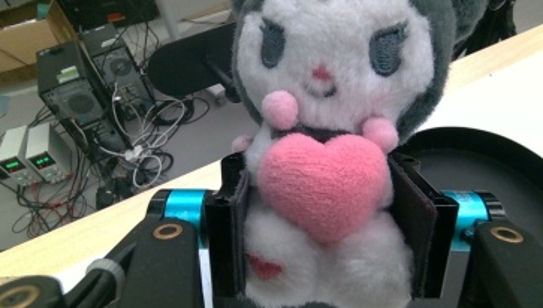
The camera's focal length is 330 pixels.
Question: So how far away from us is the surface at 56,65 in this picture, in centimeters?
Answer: 127.0

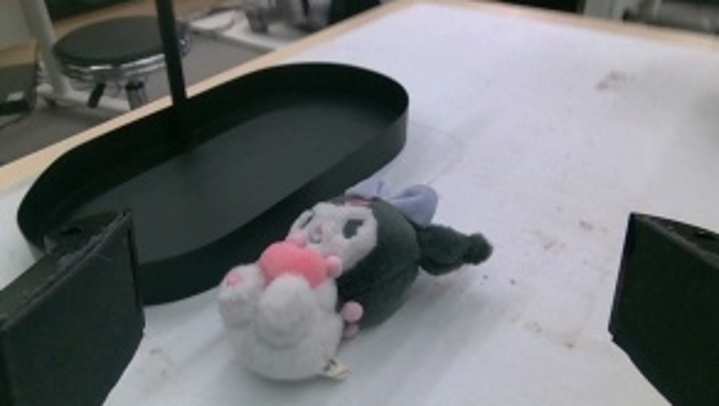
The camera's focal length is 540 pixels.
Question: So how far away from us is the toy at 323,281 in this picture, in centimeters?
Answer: 22.6

